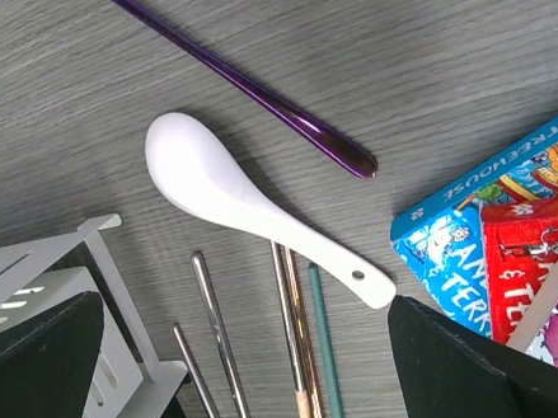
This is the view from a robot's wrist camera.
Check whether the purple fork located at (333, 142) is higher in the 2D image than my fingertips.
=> yes
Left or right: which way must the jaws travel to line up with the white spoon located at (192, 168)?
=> left
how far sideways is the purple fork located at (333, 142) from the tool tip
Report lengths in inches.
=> right 1.4 inches
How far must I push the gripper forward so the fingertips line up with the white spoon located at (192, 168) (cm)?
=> around 8.4 centimeters
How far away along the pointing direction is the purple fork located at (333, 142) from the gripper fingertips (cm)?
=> around 8.5 centimeters
